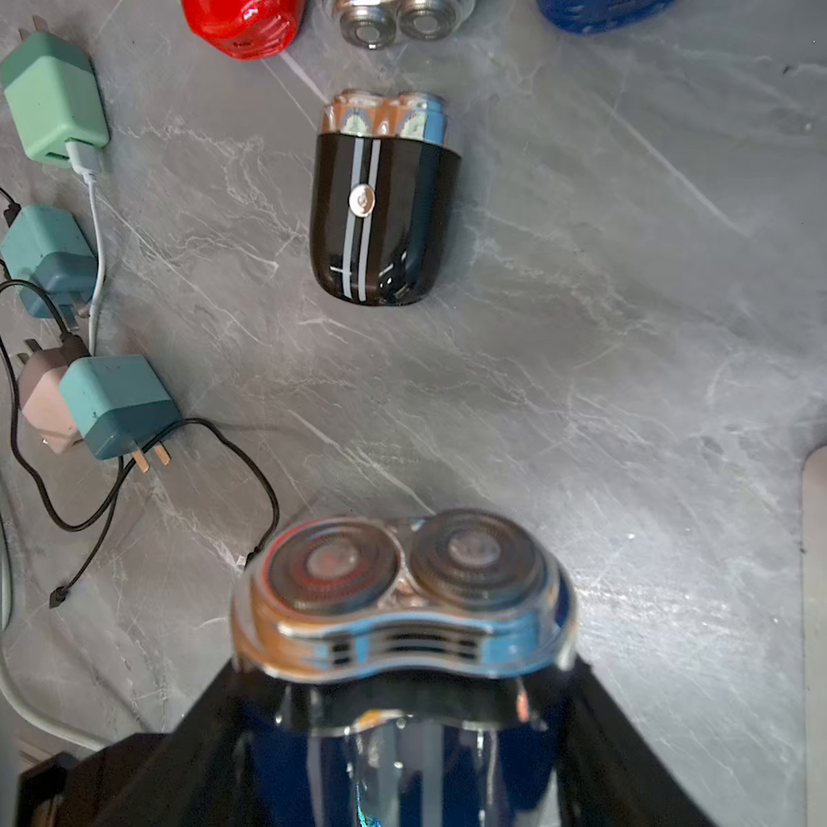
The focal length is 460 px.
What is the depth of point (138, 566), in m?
0.298
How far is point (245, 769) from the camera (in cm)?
6.6
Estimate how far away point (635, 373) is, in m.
0.170
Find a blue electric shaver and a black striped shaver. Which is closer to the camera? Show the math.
Blue electric shaver: pixel (403, 594), depth ≈ 6.9 cm
Black striped shaver: pixel (383, 215), depth ≈ 16.5 cm
Depths: 6.9 < 16.5
Closer: blue electric shaver
